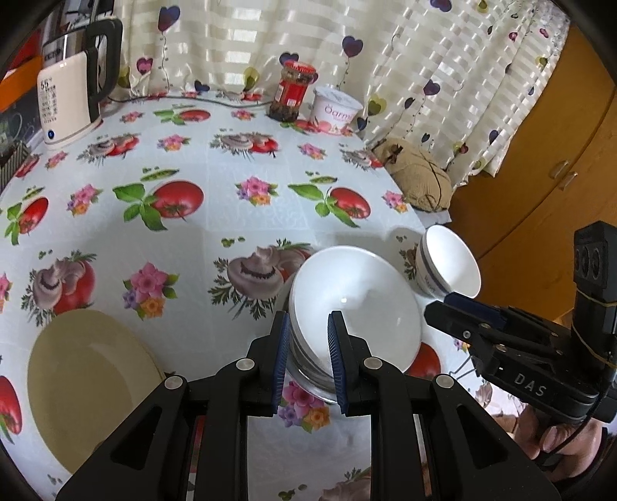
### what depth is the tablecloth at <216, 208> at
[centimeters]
Roughly 26.0 centimeters from the viewpoint.

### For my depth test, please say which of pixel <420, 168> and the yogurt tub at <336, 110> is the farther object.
Pixel <420, 168> is farther.

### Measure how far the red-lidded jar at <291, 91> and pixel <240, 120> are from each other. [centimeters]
approx 11.7 centimeters

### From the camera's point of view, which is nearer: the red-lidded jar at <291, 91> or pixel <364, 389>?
Pixel <364, 389> is the nearer one.

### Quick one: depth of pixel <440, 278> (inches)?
Estimated at 9.3 inches.

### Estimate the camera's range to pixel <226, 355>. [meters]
Pixel <226, 355> sits about 0.180 meters away.

